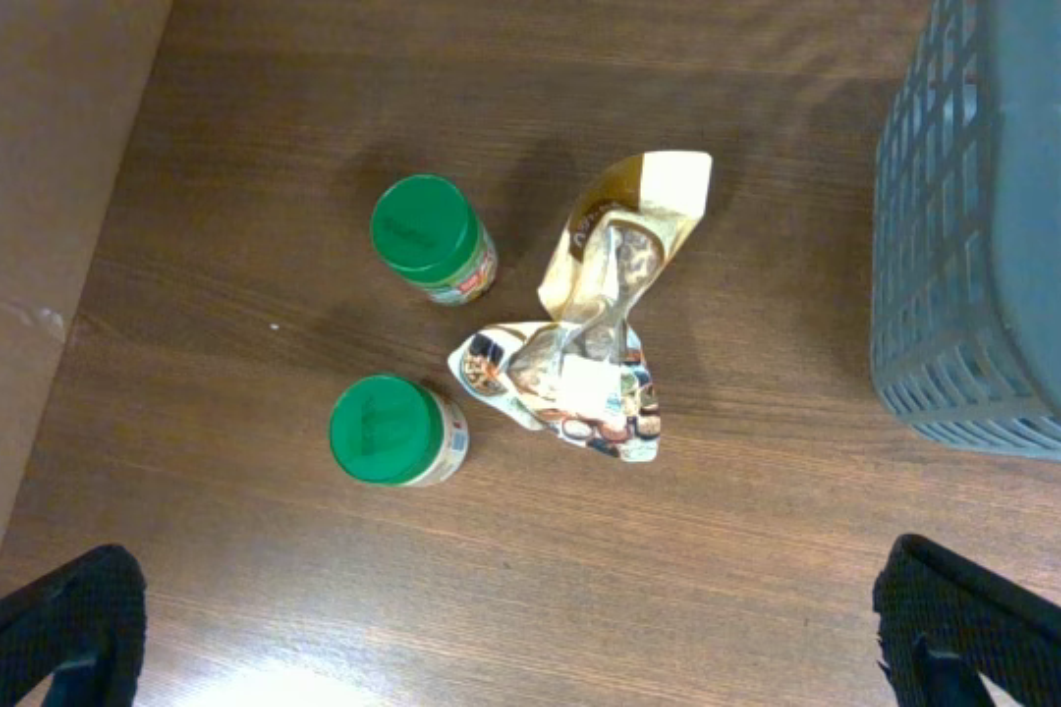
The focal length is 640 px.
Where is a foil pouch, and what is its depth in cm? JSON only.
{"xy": [557, 372], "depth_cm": 40.1}
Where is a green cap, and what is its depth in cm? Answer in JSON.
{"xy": [386, 433], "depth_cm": 38.0}
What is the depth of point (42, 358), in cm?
51.8
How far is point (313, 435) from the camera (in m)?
0.48
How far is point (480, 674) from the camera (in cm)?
42.4
